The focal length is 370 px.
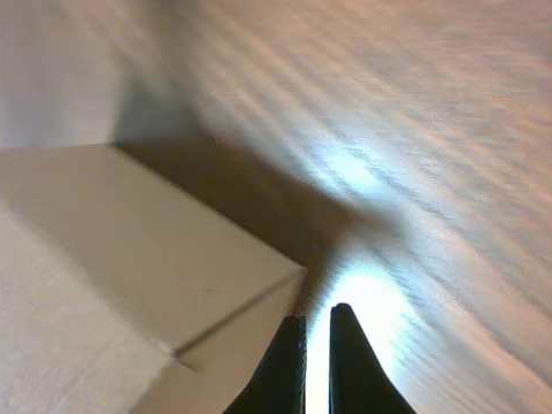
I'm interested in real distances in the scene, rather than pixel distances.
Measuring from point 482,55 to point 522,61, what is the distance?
0.60 inches

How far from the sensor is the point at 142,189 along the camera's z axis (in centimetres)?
25.0

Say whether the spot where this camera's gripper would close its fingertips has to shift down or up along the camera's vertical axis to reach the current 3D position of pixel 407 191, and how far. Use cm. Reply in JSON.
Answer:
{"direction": "up", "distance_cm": 4.2}

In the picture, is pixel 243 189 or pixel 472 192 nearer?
pixel 472 192

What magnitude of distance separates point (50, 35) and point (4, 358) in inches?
10.37

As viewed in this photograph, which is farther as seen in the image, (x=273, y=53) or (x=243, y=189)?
(x=243, y=189)

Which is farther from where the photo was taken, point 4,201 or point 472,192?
point 4,201

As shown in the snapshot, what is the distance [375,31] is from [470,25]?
0.135ft

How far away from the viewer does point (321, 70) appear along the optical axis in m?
0.188

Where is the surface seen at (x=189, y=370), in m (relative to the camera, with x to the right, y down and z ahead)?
(-0.034, 0.065, 0.150)

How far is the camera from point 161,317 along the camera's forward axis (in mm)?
153

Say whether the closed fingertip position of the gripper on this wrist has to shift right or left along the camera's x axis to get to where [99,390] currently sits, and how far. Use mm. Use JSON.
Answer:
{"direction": "left", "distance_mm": 71}

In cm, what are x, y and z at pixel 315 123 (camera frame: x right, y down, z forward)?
(2.1, -4.4, 19.6)

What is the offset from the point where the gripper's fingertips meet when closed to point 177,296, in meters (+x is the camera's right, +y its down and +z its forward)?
(-0.050, 0.004, 0.072)

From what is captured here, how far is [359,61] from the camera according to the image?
17.6 centimetres

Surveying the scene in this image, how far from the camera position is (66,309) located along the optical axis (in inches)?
6.20

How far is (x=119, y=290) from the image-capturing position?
0.527 feet

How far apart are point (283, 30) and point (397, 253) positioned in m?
0.130

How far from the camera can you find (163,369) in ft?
0.451

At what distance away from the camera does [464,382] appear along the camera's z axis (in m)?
0.181

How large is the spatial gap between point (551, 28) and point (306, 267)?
6.34 inches

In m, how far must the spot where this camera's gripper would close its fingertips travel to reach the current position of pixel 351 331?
0.018

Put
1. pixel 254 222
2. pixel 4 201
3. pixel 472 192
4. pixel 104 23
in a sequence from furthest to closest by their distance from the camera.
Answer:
pixel 104 23 → pixel 254 222 → pixel 4 201 → pixel 472 192

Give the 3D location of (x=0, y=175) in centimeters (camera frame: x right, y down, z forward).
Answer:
(-15.0, -1.7, 21.5)

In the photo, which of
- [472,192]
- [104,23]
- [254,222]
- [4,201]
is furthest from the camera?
[104,23]

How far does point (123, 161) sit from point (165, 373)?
0.185 metres

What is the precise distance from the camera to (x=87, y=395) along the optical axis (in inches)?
5.51
